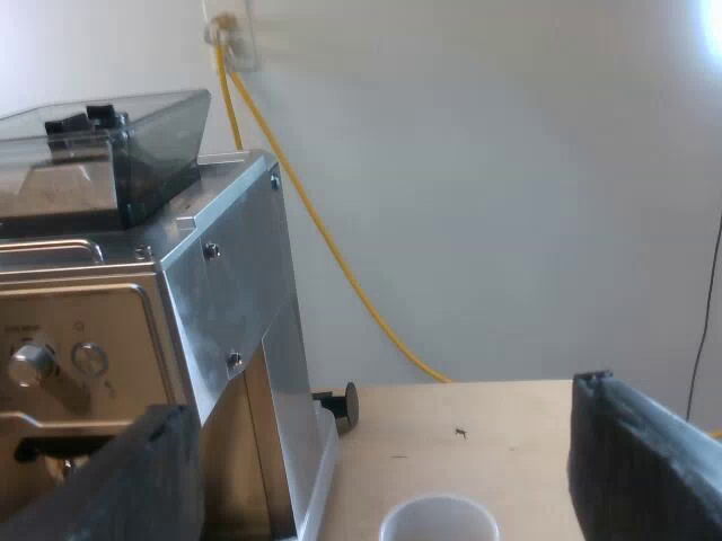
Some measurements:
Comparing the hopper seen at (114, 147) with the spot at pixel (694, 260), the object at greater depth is the spot at pixel (694, 260).
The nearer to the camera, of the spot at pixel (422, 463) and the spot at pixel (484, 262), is the spot at pixel (422, 463).
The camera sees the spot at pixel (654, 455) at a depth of 8.6 cm.
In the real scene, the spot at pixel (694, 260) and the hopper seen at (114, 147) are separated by 114.2 cm, point to point.
